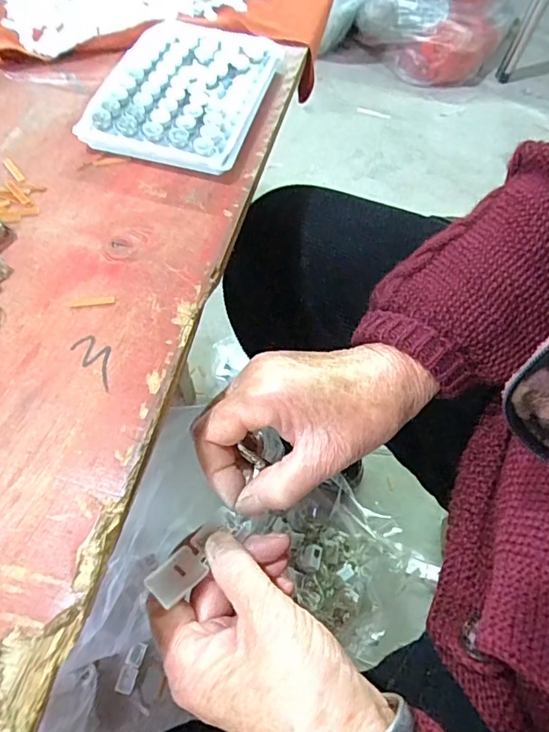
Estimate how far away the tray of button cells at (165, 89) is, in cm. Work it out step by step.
Edge pixels: (72, 132), (283, 50)
Physical size ≈ 14.5 cm
Apparent size = √((283 − 72)² + (132 − 50)²) = 226 px
Focal length ≈ 500 px
Distance from the camera = focal length × physical size ÷ apparent size = 500 × 14.5 ÷ 226 = 32.1 cm
